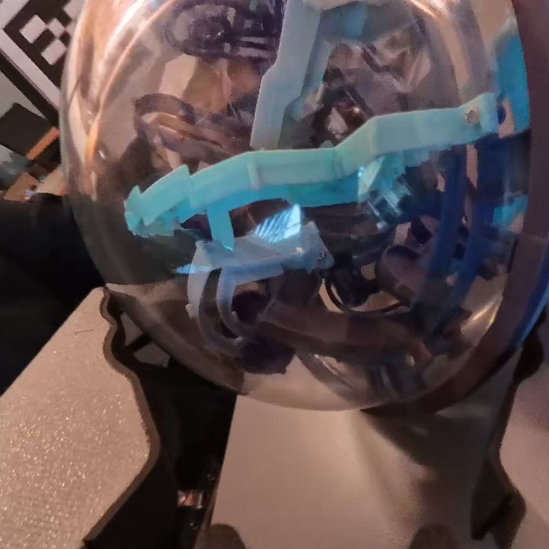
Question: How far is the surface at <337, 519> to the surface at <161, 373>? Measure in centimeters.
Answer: About 29.3 cm, straight-line.

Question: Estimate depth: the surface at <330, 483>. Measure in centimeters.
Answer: It's 17.5 cm away.

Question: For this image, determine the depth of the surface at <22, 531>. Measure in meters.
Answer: 0.062 m.

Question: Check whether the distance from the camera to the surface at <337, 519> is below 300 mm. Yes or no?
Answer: yes

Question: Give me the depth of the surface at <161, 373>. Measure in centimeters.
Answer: The surface at <161, 373> sits about 42.3 cm away.

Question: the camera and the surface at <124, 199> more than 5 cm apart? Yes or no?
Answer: yes

